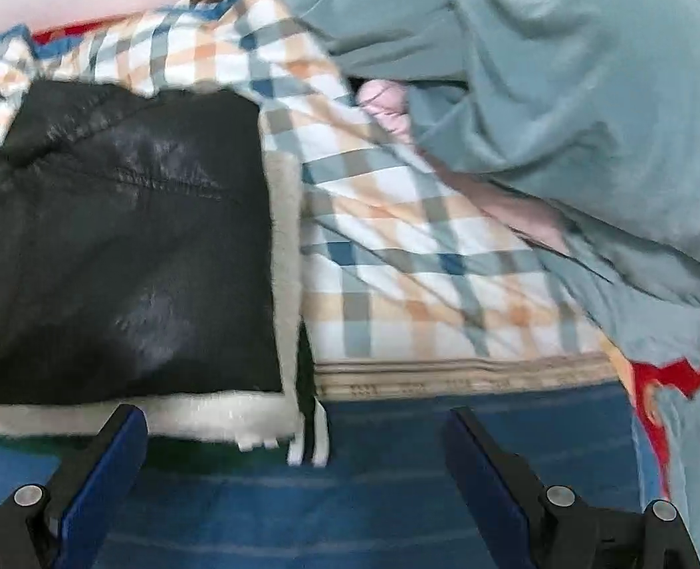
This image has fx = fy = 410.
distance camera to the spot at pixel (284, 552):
285 mm
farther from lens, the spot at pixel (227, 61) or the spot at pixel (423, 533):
the spot at pixel (227, 61)
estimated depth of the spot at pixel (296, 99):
457 mm
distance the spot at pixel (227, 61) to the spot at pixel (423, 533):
590 mm
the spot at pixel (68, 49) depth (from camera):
531 mm
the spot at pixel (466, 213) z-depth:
447 mm
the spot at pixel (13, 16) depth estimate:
472 mm
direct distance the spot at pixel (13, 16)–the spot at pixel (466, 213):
920 mm
